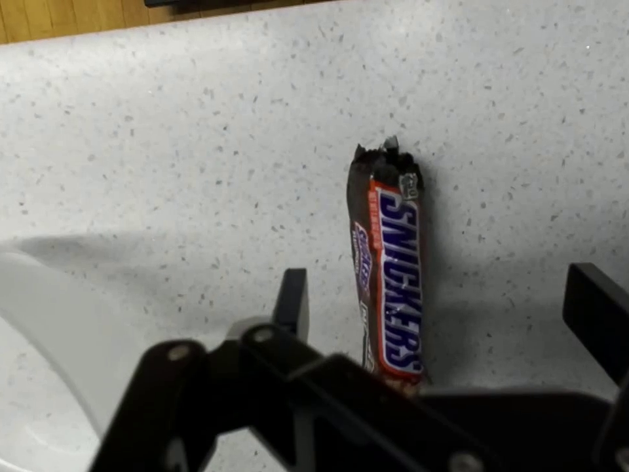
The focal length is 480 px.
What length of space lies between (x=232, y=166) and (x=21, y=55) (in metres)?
0.111

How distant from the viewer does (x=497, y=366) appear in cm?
22.2

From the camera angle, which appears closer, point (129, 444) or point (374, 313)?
point (129, 444)

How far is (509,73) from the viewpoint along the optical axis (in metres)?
0.197

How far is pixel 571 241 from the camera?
205 millimetres

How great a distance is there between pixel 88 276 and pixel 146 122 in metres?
0.083

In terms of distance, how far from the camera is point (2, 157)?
0.244m

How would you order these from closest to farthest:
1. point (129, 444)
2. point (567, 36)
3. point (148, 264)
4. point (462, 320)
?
point (129, 444), point (567, 36), point (462, 320), point (148, 264)

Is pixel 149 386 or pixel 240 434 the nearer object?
pixel 149 386

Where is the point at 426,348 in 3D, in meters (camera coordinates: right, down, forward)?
(0.054, 0.054, 0.226)

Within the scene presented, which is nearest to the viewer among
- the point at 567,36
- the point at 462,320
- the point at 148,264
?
the point at 567,36

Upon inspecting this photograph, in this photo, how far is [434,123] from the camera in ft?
0.675

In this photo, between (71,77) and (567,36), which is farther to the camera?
(71,77)

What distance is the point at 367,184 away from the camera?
0.187 metres

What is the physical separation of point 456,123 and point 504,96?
0.89 inches

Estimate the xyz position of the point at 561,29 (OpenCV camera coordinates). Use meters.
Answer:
(0.102, -0.085, 0.190)

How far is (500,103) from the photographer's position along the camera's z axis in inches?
7.85

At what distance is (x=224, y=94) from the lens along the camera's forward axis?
8.63 inches

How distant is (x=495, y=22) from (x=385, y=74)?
0.162 feet

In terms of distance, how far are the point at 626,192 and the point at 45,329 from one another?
0.230 metres

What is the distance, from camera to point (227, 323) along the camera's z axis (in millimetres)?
241

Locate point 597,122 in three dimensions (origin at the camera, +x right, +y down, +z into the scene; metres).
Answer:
(0.120, -0.048, 0.194)

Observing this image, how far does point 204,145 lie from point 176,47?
44mm
